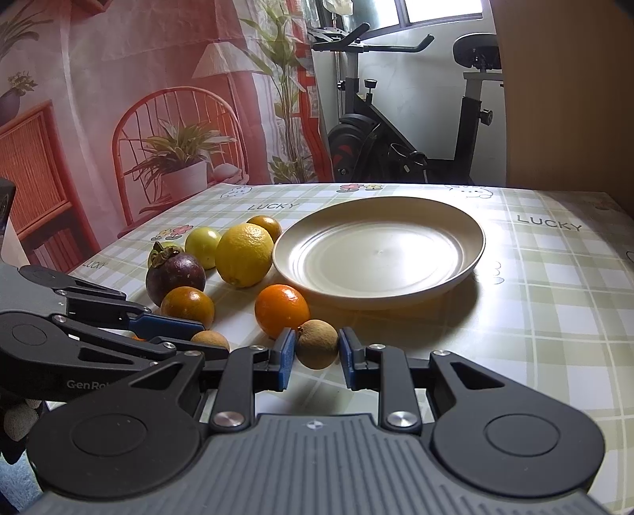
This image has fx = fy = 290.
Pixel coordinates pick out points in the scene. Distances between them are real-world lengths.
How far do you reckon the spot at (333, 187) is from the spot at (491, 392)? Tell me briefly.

Straight line: 48.5 cm.

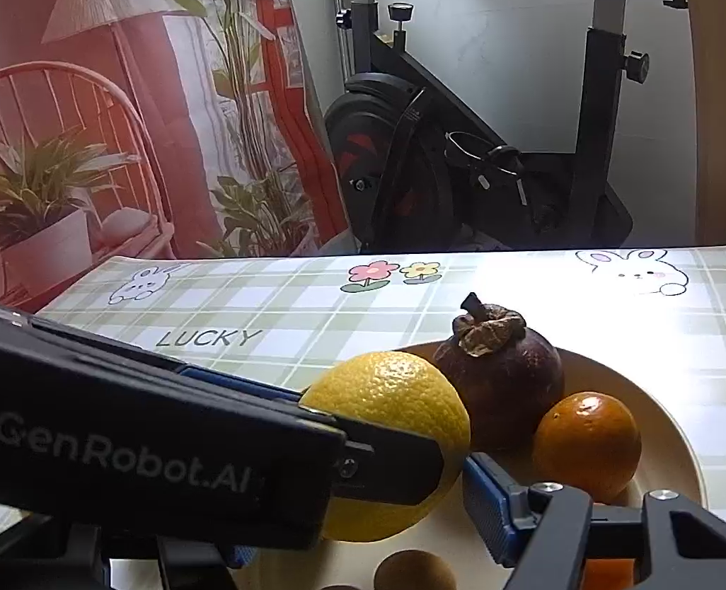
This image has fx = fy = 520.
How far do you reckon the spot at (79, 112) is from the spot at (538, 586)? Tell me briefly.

Straight line: 82.3 cm.

